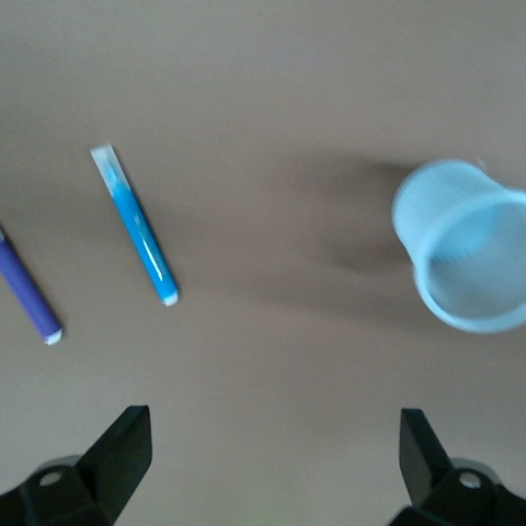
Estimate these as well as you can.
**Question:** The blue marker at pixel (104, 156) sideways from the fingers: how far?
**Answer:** 13.8 centimetres left

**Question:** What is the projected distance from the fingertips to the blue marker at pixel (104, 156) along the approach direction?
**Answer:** 16.4 centimetres

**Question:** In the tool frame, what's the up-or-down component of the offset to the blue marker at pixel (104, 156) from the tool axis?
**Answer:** 12.2 centimetres up

